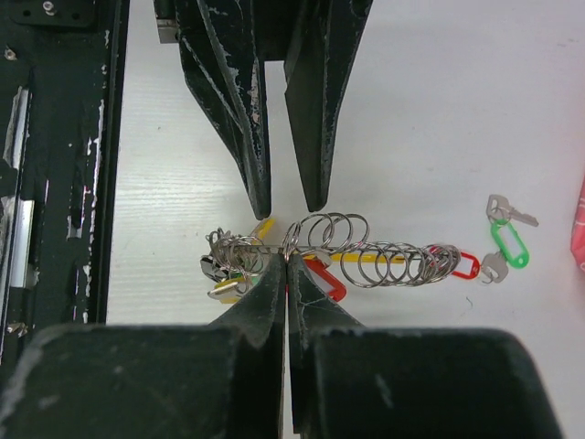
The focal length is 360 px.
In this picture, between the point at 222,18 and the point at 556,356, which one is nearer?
the point at 222,18

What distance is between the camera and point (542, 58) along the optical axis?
0.368 metres

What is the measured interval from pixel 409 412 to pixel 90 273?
0.304 meters

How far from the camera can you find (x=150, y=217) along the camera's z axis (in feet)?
0.968

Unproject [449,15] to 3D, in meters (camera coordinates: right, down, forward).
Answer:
(0.162, -0.212, 0.365)

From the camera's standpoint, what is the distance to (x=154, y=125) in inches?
12.20

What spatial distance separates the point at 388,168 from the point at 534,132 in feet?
0.525

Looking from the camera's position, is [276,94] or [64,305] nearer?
[64,305]

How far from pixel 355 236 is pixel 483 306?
129mm

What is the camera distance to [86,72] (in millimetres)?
309

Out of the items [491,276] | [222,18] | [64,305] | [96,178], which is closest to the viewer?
[222,18]

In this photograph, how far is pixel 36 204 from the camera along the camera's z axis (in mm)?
285

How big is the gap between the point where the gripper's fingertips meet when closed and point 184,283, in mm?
166

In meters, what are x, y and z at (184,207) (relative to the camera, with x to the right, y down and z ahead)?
(-0.091, -0.011, 0.299)

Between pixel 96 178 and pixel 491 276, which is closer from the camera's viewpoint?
pixel 96 178

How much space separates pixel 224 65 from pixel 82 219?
9.16 inches

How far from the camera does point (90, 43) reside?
0.315m

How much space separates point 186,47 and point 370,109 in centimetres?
22.8

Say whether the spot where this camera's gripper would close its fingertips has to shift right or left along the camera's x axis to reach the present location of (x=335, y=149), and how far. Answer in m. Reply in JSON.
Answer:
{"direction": "right", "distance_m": 0.041}

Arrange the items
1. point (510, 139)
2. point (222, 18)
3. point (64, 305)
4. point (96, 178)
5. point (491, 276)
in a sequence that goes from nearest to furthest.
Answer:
1. point (222, 18)
2. point (64, 305)
3. point (96, 178)
4. point (491, 276)
5. point (510, 139)

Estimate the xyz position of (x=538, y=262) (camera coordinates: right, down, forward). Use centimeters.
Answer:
(22.7, 3.9, 32.5)

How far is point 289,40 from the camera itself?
0.155 m

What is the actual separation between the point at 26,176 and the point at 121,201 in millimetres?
77

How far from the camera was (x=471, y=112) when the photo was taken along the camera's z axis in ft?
1.136

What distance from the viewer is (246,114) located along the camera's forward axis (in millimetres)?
123

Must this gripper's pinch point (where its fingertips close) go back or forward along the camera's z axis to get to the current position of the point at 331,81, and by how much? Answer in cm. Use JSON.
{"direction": "back", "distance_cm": 2.3}

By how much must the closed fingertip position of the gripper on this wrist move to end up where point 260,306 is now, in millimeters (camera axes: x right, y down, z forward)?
(-6, 5, -59)
